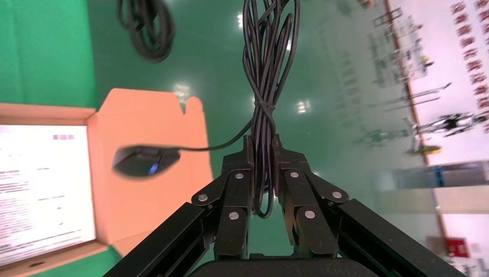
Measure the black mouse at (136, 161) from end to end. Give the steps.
True size ≈ 12.0 cm
Edge pixels: (113, 161), (177, 161)
Size in the image = 177 - 113 = 64 px
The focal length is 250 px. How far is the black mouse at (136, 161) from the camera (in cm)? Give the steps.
Depth = focal length · true size / size in the image = 250 · 12.0 / 64 = 46.9 cm
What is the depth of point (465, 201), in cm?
337.2
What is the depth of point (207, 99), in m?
0.683
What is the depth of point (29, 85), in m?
0.411
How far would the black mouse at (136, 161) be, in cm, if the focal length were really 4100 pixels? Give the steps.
Depth = focal length · true size / size in the image = 4100 · 12.0 / 64 = 768.8 cm
